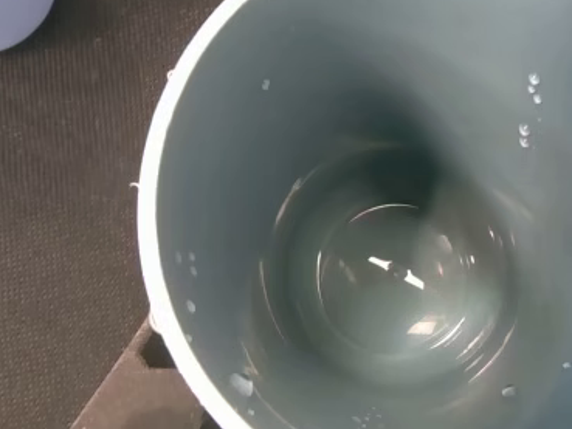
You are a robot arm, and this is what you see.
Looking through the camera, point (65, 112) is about 182 millimetres away.
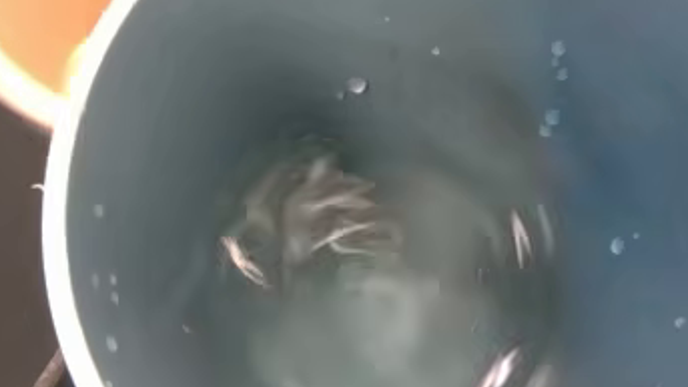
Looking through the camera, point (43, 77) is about 150 millimetres away.
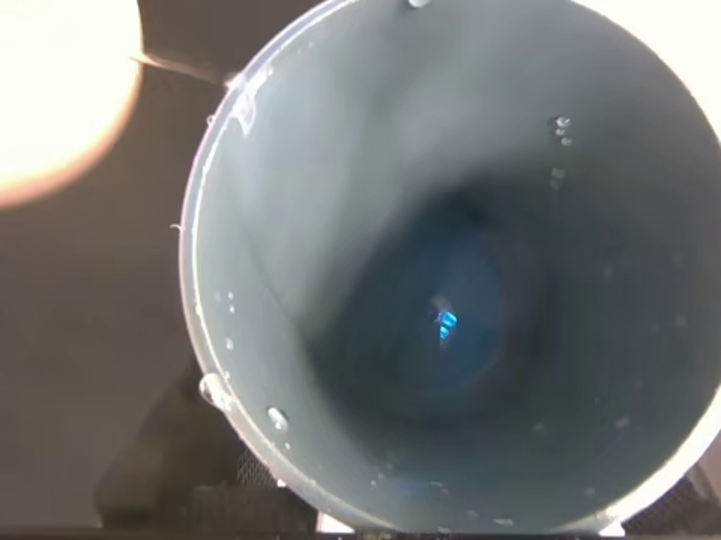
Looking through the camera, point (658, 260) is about 78 millimetres away.
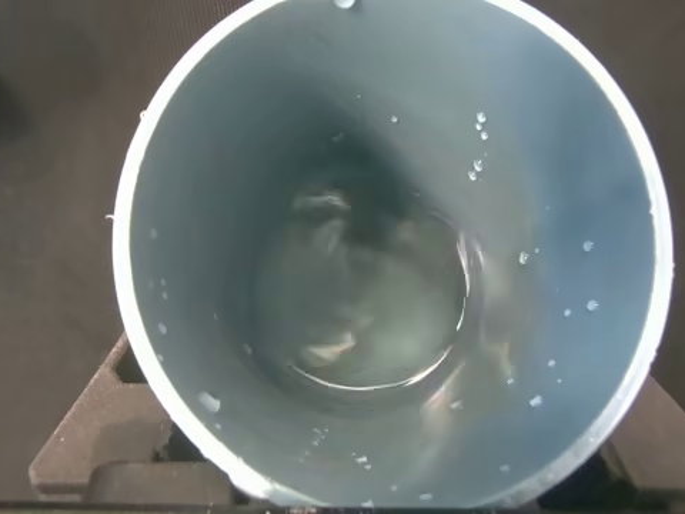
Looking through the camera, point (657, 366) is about 183 millimetres away.
